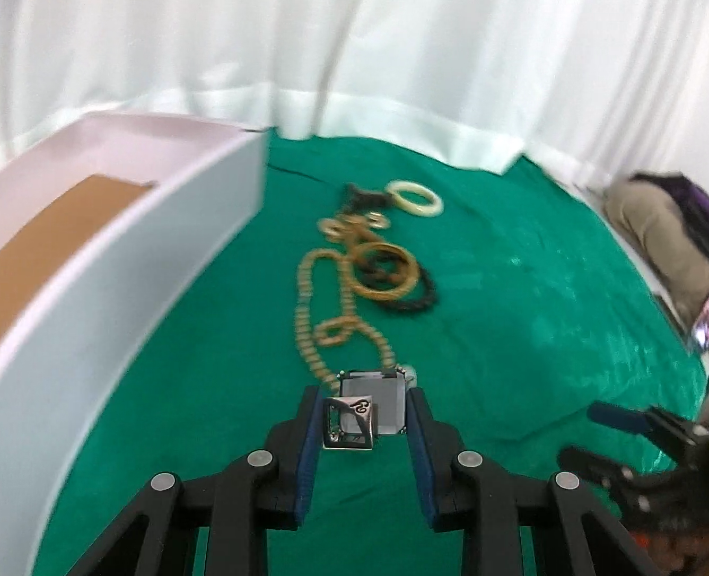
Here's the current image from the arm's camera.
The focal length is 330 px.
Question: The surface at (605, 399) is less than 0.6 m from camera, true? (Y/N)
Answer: Y

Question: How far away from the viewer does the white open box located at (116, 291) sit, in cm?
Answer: approximately 16.1 cm

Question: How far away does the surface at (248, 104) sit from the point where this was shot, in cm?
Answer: approximately 47.0 cm

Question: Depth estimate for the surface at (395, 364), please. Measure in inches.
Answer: approximately 9.6 in

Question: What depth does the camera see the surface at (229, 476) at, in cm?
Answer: approximately 6.5 cm

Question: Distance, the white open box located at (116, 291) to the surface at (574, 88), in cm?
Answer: approximately 95.4 cm

